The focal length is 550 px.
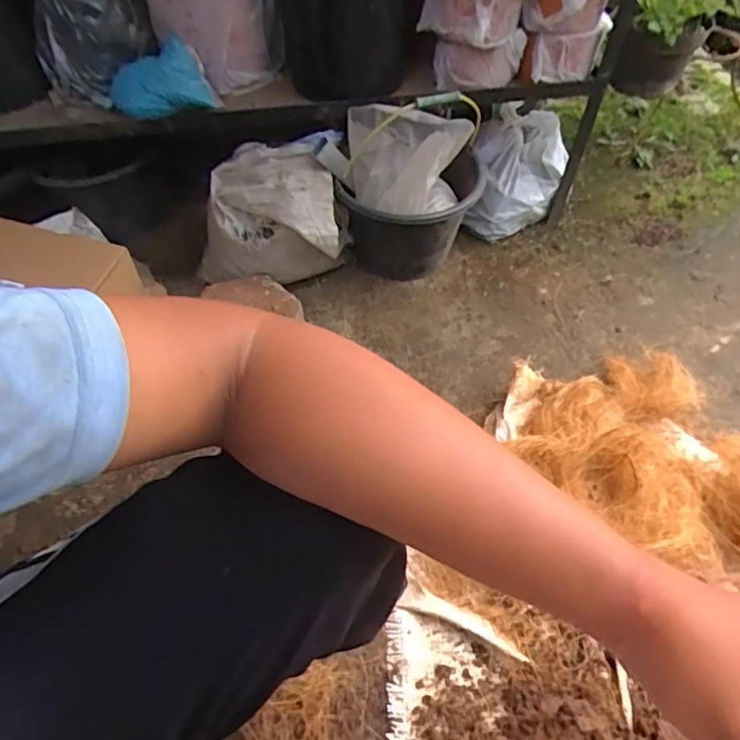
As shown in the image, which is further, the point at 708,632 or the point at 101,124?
the point at 101,124

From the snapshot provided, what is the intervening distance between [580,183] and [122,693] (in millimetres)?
1411

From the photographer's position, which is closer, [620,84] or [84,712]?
[84,712]

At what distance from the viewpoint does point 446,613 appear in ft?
2.53

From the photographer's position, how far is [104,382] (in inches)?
10.49

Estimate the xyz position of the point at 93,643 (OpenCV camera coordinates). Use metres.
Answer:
(-0.197, 0.195, 0.395)

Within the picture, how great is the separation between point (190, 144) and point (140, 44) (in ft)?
0.53

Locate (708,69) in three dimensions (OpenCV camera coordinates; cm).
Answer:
(115.2, -102.3, 188.4)

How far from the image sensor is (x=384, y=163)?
1.07 metres

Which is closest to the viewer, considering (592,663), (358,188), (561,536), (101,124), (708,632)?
(708,632)

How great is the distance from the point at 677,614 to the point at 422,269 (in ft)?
3.08

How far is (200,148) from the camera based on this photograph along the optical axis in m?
0.97

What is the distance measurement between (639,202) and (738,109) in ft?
2.01

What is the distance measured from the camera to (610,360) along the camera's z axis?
1018mm

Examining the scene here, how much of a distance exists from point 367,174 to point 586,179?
0.69m

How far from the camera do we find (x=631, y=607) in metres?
0.25

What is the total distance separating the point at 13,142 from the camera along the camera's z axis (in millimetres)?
849

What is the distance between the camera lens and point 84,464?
0.27 m

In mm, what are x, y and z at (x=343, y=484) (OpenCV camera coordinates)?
(-14, 63, 302)

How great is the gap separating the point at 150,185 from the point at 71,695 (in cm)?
93.2

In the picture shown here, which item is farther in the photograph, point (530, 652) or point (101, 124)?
point (101, 124)

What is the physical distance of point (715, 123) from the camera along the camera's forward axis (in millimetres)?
1597

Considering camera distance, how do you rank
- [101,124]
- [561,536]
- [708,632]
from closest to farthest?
1. [708,632]
2. [561,536]
3. [101,124]
